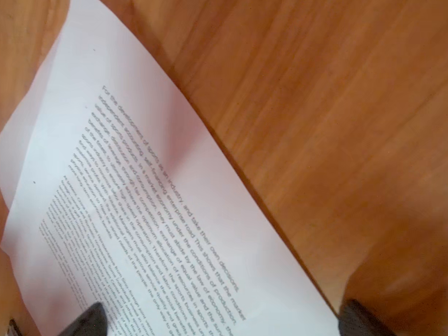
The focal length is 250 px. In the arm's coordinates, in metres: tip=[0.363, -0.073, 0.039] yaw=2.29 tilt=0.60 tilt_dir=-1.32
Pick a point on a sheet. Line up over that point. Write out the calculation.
Sheet: pixel (137, 227)
Where the gripper would land: (251, 276)
Error right in the picture: about -0.076 m
Error up in the picture: about 0.007 m
Picture right, in the arm's axes = (cos(yaw), sin(yaw)) = (cos(2.29), sin(2.29)) = (-0.659, 0.752)
Picture up, in the arm's axes = (-sin(yaw), cos(yaw)) = (-0.752, -0.659)
Move = error right * picture right + error up * picture up = -0.076 * (-0.659, 0.752) + 0.007 * (-0.752, -0.659) = (0.045, -0.062) m
Target = tip + move = (0.363, -0.073) + (0.045, -0.062) = (0.408, -0.135) m
Length of the move = sqrt(0.045^2 + (-0.062)^2) = 0.077 m
Lined up to begin with (within 0.02 m)? 0.077 >= 0.02, so no
